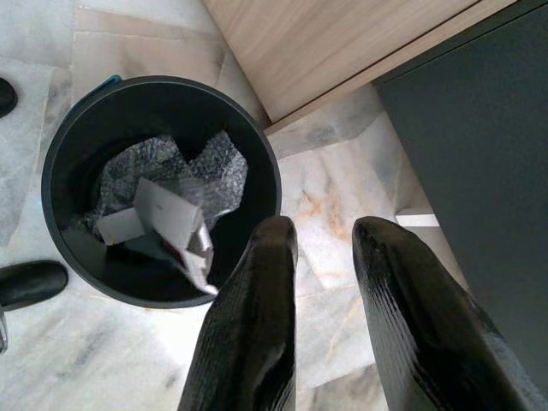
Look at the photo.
[INFO] camera-to-point column 123, row 315 distance (millimeters): 653
[INFO] distance camera to point column 519, row 17 (millimeters): 423
[INFO] distance from point column 197, row 257 to point column 177, row 175 (millimeters): 247
[INFO] farther one between point column 197, row 257 and point column 177, row 175: point column 177, row 175
[INFO] foreground pick, point column 390, row 175 vs point column 130, row 56: point column 130, row 56
[INFO] point column 153, row 346 distance from viewpoint (millimeters): 674
